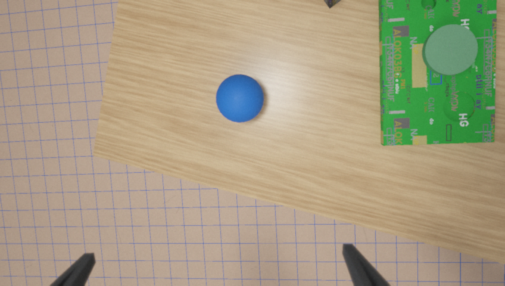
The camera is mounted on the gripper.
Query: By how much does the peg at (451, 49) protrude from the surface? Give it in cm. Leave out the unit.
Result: 1
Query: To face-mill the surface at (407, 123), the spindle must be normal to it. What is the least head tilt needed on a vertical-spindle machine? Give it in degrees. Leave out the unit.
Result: 0
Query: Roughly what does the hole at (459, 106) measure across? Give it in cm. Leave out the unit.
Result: 3
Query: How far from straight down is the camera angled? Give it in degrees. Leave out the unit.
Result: 11
